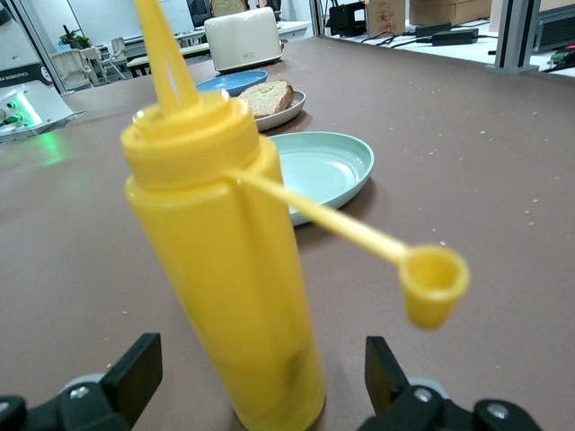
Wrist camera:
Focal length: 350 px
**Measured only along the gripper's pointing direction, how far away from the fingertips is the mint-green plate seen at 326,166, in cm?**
23.8 cm

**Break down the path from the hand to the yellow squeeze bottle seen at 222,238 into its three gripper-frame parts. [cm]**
left: 0.8 cm, up: 6.1 cm, back: 6.2 cm

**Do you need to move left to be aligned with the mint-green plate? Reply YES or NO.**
NO

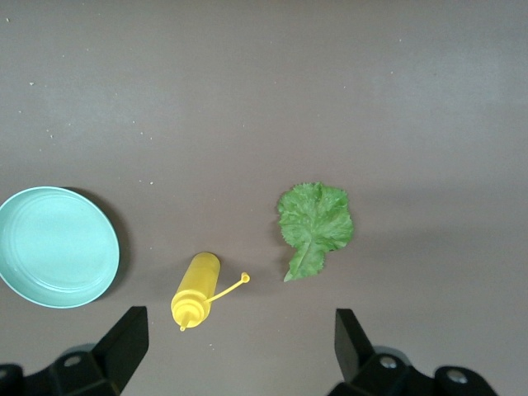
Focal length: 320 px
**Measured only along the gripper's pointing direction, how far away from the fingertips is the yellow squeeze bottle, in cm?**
20.8 cm

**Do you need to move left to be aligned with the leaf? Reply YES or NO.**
NO

